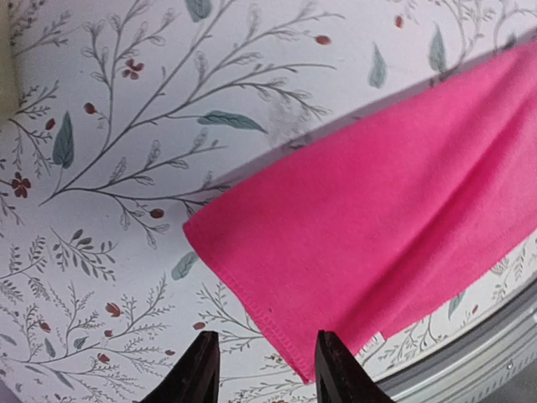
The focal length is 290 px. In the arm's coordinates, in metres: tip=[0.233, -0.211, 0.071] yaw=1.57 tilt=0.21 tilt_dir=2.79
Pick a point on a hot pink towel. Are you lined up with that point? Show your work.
Hot pink towel: at (366, 228)
Spot straight below the gripper: (258, 267)
Offset right in the picture ≈ 0.060 m
Offset up in the picture ≈ 0.019 m
Picture right, in the arm's axes = (cos(yaw), sin(yaw)) = (cos(1.57), sin(1.57)) = (0.001, 1.000)
Picture up, in the arm's axes = (-sin(yaw), cos(yaw)) = (-1.000, 0.001)
Move = offset right × picture right + offset up × picture up = 0.060 × (0.001, 1.000) + 0.019 × (-1.000, 0.001) = (-0.019, 0.060) m
Goal = tip + move = (0.233, -0.211) + (-0.019, 0.060) = (0.214, -0.151) m
Distance to move = √((-0.019)² + 0.060²) = 0.063 m
Lined up (within 0.02 m)? 0.063 ≥ 0.02, so no
